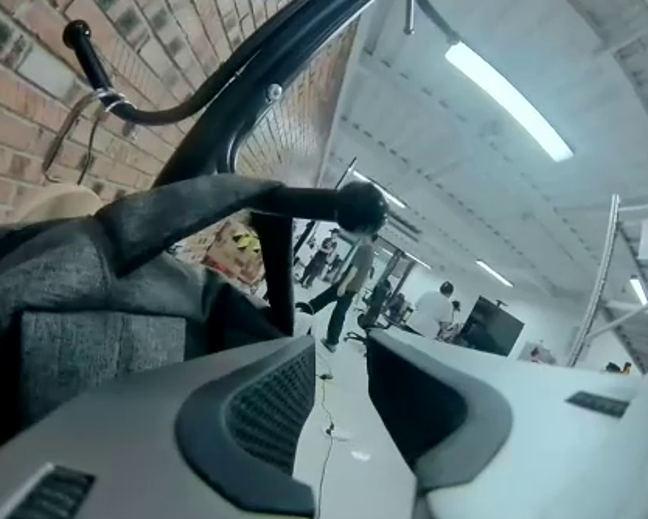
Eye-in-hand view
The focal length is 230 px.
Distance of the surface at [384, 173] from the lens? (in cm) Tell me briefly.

Roughly 360 centimeters from the viewpoint.

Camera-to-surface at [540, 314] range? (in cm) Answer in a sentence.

It's 369 centimeters away.

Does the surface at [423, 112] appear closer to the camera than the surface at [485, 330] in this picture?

Yes.

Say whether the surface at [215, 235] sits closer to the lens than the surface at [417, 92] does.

Yes.

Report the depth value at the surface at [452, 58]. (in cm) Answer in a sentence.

It's 95 centimeters away.

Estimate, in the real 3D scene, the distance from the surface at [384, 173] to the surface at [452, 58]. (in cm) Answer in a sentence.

I get 267 centimeters.

